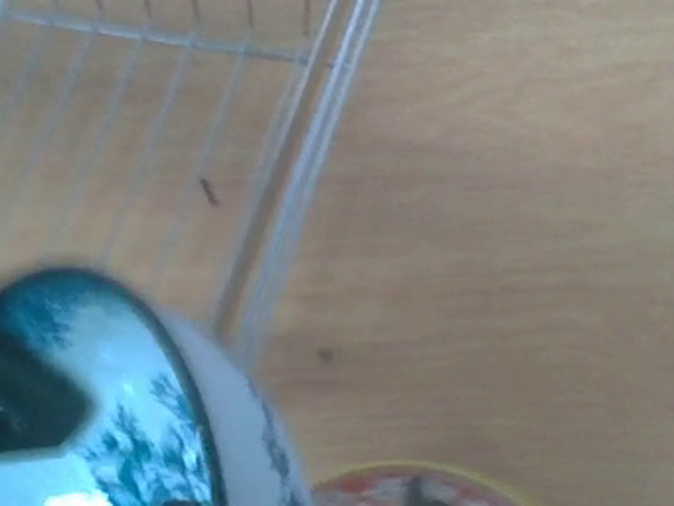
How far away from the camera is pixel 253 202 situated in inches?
15.28

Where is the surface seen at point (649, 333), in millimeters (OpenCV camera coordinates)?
(132, 34, 334)

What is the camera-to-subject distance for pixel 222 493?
0.360 feet

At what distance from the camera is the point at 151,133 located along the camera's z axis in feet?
1.357

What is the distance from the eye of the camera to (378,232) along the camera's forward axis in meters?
0.372

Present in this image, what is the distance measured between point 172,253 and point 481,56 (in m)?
0.185

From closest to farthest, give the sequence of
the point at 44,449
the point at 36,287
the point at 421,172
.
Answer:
the point at 36,287
the point at 44,449
the point at 421,172

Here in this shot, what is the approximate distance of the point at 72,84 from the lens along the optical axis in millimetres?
436

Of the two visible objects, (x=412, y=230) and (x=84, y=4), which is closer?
(x=412, y=230)

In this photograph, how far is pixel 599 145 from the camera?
0.371 metres

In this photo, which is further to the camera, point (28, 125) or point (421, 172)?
point (28, 125)

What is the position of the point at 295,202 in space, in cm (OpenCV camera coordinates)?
(-2.1, -2.5, 38.3)

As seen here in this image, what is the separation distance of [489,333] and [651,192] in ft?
0.324

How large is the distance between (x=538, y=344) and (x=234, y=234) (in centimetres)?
15.3

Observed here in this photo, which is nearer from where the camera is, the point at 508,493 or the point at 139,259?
the point at 508,493

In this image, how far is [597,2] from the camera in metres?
0.402

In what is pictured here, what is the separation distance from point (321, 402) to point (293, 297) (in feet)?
0.170

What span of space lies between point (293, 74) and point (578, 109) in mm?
146

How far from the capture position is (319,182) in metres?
0.386

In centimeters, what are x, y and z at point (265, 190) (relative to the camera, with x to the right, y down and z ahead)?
(-3.6, -3.1, 39.0)

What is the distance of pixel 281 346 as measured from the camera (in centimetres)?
35.7

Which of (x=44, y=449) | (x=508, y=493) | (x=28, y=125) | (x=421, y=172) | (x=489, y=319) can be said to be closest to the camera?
(x=44, y=449)

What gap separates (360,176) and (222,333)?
0.333ft
